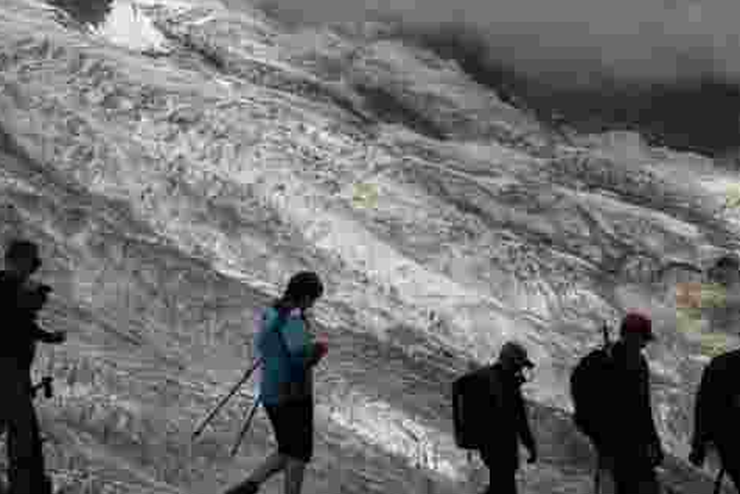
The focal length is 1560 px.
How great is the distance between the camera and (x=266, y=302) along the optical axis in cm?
4944

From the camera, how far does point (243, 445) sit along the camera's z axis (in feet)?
125

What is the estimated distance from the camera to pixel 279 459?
1475 cm

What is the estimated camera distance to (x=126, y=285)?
47.3 metres

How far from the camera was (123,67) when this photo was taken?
237ft

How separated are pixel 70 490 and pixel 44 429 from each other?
2.90 metres

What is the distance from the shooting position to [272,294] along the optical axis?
54.5 m

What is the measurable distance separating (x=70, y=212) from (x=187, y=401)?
13590 mm

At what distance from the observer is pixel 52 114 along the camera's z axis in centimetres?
6577

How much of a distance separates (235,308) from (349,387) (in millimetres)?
5596

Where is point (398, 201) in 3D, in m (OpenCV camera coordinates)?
(1.26, -2.00, 68.21)

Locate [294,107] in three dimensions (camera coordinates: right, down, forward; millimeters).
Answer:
(-3822, -7050, 79302)

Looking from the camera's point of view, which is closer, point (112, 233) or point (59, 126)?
point (112, 233)

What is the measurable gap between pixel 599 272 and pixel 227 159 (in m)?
20.2

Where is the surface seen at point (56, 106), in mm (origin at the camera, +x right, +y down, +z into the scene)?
(-13313, -5975, 66522)

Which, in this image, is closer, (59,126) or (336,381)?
(336,381)

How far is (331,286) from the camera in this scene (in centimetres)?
5890

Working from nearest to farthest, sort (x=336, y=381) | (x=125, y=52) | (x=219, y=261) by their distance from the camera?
(x=336, y=381) < (x=219, y=261) < (x=125, y=52)

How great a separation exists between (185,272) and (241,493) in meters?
34.3

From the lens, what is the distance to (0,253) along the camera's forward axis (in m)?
44.4

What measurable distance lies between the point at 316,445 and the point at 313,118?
38.1m

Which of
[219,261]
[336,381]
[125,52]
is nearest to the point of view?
[336,381]

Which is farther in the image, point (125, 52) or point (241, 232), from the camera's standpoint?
point (125, 52)
